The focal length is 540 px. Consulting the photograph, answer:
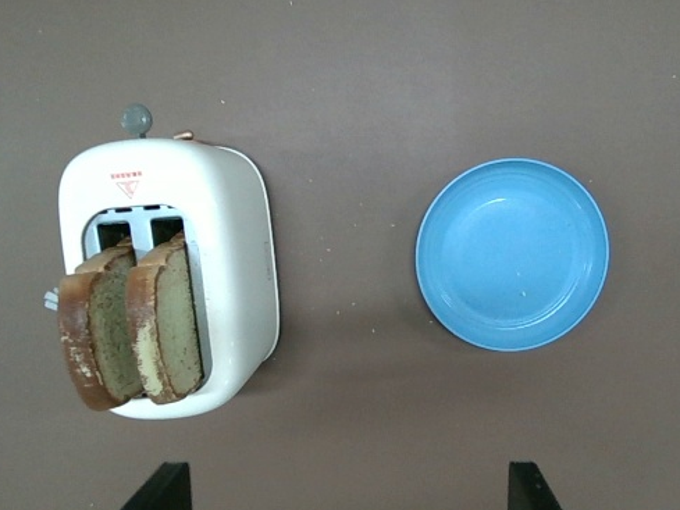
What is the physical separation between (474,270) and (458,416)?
164mm

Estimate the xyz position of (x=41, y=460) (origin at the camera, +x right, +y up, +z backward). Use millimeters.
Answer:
(-335, -232, -625)

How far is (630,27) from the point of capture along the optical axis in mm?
524

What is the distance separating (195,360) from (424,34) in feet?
1.251

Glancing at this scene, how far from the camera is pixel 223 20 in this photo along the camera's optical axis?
557 mm

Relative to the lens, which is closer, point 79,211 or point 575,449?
point 79,211

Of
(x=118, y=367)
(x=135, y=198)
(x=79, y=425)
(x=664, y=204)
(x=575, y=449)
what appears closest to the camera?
(x=118, y=367)

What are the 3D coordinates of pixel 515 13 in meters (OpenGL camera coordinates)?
(0.176, 0.243, -0.532)

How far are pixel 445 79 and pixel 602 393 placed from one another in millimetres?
378

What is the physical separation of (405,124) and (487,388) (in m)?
0.297

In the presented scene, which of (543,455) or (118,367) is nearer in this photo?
(118,367)

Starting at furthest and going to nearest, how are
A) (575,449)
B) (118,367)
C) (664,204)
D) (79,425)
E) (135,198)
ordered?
(79,425)
(575,449)
(664,204)
(135,198)
(118,367)

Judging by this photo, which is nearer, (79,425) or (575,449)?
(575,449)

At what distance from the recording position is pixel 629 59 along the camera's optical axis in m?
0.527

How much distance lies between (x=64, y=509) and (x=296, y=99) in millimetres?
529

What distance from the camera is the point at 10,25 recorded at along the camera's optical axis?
574 millimetres

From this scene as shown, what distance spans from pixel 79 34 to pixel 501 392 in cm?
57.6

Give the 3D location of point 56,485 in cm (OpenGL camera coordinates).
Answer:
(-32.0, -26.2, -62.7)

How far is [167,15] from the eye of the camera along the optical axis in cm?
56.1

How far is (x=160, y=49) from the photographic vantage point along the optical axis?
22.25 inches

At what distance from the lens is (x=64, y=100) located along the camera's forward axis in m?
0.579

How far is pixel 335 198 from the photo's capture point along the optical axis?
56.7cm

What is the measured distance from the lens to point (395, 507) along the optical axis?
1.965 feet
